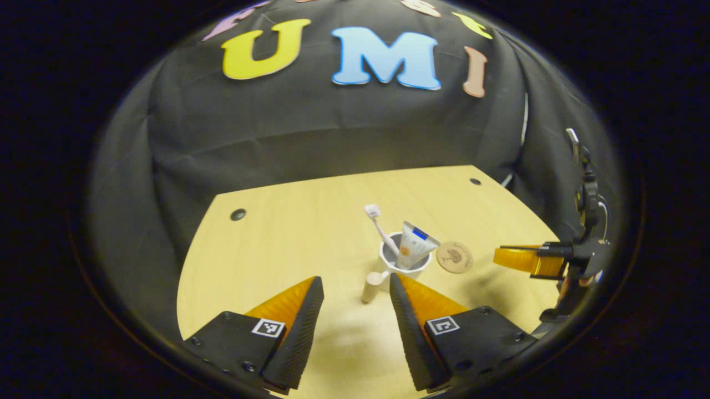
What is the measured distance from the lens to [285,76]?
44.8 centimetres

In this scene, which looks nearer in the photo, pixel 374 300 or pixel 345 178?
pixel 374 300

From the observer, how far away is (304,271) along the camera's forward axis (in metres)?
0.34

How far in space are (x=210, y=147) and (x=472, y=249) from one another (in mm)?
1006

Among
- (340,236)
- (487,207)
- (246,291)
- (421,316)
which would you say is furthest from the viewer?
(487,207)

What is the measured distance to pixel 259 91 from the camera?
45.9 centimetres

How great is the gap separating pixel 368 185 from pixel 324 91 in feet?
1.44

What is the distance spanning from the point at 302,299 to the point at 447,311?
0.10m

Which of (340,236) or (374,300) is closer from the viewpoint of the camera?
(374,300)

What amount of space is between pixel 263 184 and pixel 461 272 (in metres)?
0.77

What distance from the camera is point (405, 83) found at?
503 mm

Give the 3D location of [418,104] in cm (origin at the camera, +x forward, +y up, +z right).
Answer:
(56.7, 44.0, 25.0)

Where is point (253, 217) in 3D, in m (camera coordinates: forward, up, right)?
(0.487, -0.053, -0.318)

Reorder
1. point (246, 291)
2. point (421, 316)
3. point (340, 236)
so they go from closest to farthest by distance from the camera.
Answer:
point (421, 316) → point (246, 291) → point (340, 236)

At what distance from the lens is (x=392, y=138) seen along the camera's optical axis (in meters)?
0.66

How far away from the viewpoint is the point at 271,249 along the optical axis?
0.39m

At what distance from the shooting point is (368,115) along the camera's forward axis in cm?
59.7

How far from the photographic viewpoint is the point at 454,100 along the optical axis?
54.3 cm

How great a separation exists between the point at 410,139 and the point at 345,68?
42.1 cm

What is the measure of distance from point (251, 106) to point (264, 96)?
64 millimetres

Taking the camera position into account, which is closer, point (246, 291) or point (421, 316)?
point (421, 316)

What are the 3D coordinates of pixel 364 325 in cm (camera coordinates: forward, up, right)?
(24.2, -24.6, 1.6)

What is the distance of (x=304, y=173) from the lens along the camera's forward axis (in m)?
0.69
